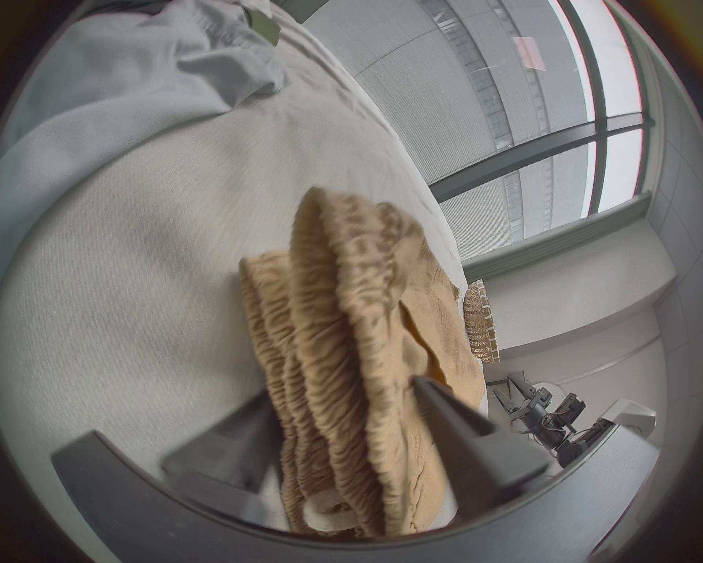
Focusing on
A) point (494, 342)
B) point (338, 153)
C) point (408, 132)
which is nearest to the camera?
point (338, 153)

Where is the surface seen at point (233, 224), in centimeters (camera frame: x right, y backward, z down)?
(-5.0, -7.1, -2.5)

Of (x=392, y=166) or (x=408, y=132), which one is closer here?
(x=392, y=166)

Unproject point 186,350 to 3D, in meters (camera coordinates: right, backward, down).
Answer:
(-0.052, -0.045, 0.021)

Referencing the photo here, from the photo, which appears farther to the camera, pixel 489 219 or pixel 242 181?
pixel 489 219

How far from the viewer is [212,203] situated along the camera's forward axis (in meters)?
0.07

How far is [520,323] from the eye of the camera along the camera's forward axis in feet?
4.52

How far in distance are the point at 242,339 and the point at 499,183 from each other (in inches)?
63.99

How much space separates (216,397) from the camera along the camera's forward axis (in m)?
0.05

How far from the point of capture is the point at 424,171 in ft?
3.78

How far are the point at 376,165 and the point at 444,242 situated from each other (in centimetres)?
46.9

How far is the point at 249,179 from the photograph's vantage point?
0.271 ft

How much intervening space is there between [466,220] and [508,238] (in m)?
0.53

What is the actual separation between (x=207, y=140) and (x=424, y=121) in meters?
1.28

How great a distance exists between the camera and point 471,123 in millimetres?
820

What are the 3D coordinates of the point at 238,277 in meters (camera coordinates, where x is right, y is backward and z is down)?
(-0.045, -0.068, -0.002)

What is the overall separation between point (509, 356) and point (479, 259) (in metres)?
1.11

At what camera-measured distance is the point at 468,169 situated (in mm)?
1089

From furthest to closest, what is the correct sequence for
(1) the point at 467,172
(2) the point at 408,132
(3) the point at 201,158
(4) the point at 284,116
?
(1) the point at 467,172 → (2) the point at 408,132 → (4) the point at 284,116 → (3) the point at 201,158

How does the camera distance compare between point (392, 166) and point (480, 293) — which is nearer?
point (392, 166)

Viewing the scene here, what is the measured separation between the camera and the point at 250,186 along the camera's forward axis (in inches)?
3.25

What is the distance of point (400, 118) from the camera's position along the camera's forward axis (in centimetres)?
86.4

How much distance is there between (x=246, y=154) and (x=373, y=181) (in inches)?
6.82
